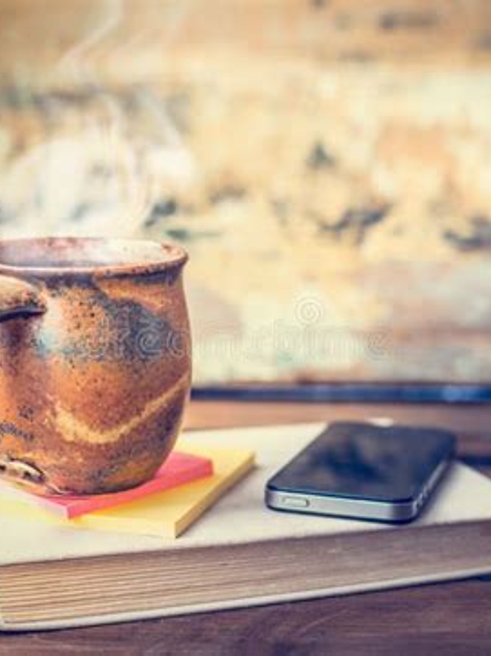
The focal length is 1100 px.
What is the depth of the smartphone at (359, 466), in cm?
67.4
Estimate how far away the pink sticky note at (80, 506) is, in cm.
64.7
